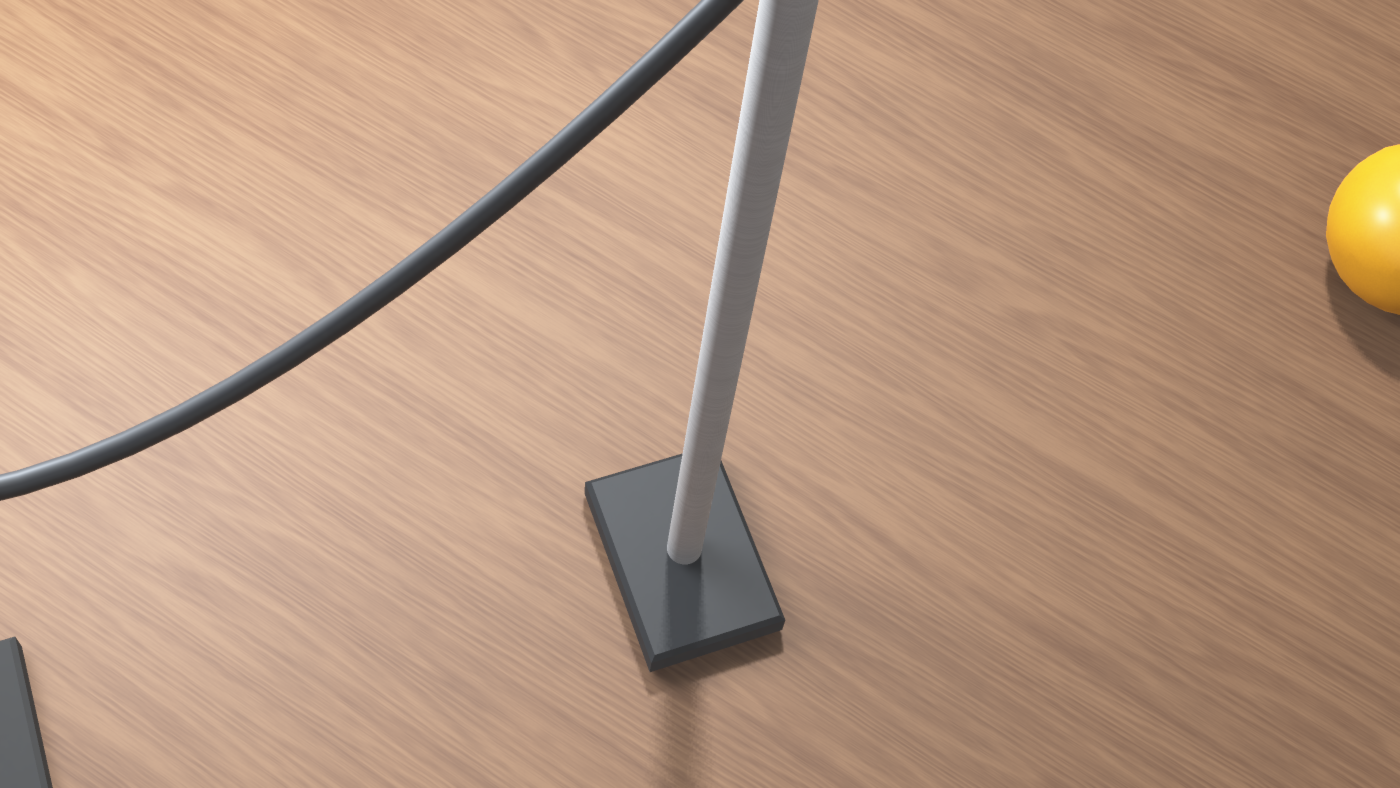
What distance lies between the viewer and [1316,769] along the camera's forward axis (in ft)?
2.46

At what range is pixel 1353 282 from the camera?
0.82 m

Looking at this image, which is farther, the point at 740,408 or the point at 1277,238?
the point at 1277,238

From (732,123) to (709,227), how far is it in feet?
0.19

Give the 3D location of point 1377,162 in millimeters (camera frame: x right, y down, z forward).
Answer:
(289, -99, 816)

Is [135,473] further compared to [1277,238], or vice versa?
[1277,238]

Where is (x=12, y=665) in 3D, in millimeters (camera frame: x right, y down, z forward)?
(-256, 101, 711)

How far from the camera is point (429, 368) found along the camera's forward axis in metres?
0.80

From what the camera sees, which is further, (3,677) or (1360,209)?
(1360,209)

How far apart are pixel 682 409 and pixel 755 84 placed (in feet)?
1.09

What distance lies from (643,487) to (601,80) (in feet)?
0.69

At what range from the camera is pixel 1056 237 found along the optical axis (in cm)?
85.4

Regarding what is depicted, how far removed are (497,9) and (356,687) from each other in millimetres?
331

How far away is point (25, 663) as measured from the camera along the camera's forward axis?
28.51 inches

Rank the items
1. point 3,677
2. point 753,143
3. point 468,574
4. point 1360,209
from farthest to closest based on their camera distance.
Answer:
point 1360,209
point 468,574
point 3,677
point 753,143

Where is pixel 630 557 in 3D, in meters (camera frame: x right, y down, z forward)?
(-0.027, 0.064, 0.751)

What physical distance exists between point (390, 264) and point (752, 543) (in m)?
0.20

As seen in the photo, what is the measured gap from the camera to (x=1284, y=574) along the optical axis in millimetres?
787

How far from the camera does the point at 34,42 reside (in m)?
0.86

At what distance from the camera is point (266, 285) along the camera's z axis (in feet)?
2.66

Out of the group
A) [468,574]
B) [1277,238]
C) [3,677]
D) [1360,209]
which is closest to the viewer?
[3,677]

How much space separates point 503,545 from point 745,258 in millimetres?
256

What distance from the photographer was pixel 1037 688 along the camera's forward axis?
29.73 inches
